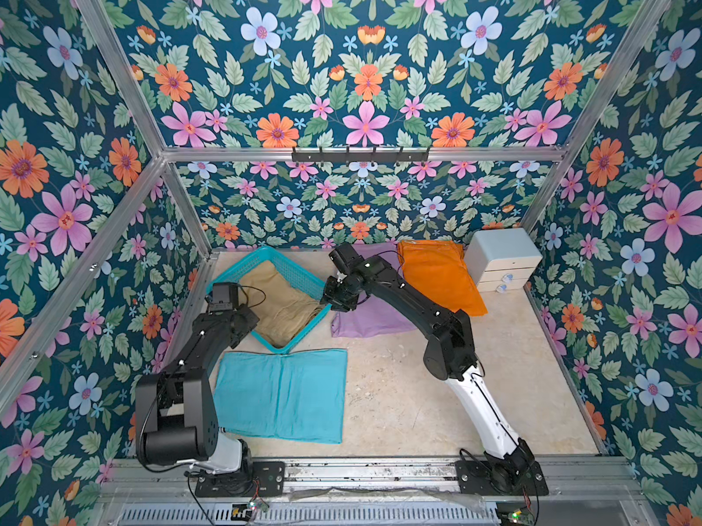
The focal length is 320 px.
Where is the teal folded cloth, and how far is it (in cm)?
(299, 395), 86.2 cm
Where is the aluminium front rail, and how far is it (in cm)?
(147, 491), 73.9 cm
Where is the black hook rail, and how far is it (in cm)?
(347, 157), 94.0 cm
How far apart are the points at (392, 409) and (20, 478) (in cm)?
76.0
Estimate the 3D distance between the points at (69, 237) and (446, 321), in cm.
79.2
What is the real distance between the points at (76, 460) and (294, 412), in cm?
46.9
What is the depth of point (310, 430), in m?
0.80
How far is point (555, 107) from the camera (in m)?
0.86
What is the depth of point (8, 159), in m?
0.55
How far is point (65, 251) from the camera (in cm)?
65.8
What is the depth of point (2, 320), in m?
0.54
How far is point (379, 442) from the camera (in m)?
0.81
